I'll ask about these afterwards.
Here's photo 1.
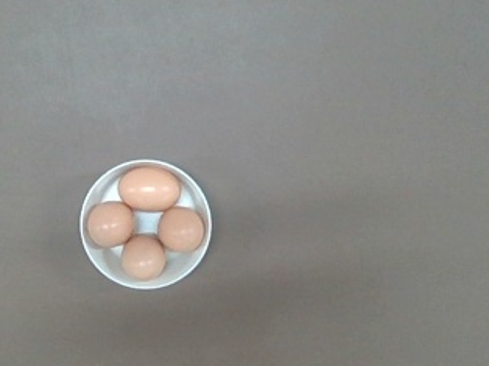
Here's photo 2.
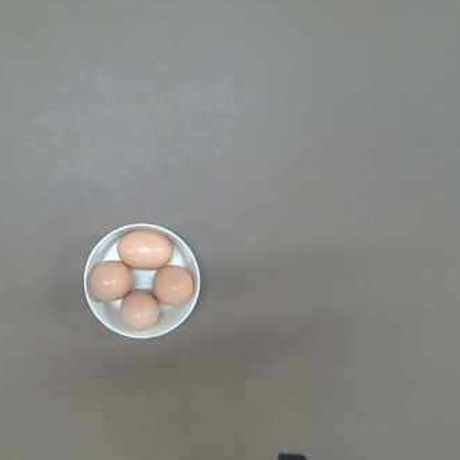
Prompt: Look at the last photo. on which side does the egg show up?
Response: left

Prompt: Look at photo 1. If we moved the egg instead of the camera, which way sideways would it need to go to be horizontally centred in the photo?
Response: right

